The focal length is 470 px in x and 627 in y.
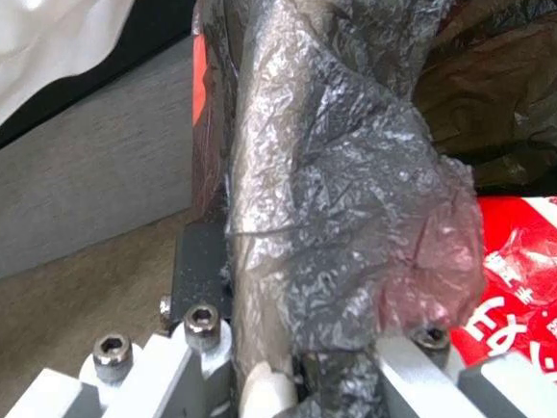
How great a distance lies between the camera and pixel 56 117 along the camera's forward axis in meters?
0.333

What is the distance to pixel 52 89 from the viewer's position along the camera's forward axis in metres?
0.308

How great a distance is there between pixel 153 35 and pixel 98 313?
0.658ft

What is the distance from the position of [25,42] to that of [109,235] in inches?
9.54

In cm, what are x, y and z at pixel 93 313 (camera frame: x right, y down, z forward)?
(-16.9, 7.2, 41.8)

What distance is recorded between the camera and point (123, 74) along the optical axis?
347 millimetres

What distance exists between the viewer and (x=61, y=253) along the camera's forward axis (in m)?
0.434

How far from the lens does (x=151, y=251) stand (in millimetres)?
446

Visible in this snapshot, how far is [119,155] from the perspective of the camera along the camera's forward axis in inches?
15.22

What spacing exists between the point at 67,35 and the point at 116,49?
8.4 cm

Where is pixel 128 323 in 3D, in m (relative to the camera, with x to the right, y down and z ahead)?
(-0.135, 0.077, 0.415)

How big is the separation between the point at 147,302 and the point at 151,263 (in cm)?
3.1

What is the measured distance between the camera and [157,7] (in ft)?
1.072

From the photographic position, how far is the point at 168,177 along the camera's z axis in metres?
0.431

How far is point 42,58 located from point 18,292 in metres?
0.245

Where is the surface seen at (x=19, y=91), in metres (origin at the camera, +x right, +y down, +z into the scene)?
(-0.148, -0.051, 0.250)

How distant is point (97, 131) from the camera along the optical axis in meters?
0.359
